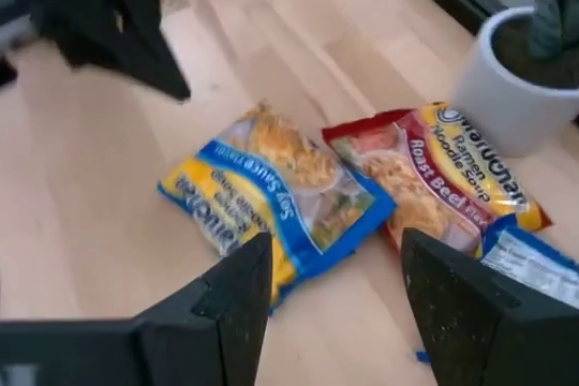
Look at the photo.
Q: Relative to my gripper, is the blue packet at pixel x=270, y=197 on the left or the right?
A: left
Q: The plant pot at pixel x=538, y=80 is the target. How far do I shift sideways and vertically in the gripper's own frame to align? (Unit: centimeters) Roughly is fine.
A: 16 cm right, 4 cm up
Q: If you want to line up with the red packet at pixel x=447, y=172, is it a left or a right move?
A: right
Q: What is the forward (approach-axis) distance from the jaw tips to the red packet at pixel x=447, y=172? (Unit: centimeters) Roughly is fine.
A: 15 cm
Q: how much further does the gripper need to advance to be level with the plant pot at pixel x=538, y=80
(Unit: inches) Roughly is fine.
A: 7 in
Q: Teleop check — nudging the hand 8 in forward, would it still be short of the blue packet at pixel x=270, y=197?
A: no
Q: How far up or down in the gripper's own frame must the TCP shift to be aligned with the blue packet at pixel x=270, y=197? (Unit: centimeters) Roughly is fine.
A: 4 cm down
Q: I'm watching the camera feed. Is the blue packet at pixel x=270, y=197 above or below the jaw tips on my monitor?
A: above
